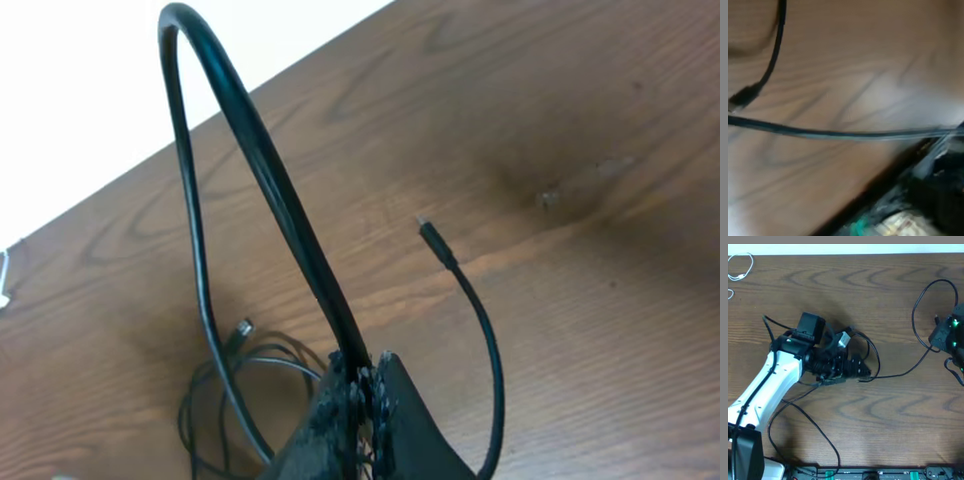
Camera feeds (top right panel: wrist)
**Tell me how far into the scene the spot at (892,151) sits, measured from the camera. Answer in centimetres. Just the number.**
43.6

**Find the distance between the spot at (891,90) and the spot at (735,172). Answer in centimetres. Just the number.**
23.8

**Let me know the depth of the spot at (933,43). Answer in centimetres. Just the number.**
40.8

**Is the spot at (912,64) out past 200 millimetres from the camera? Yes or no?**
Yes.

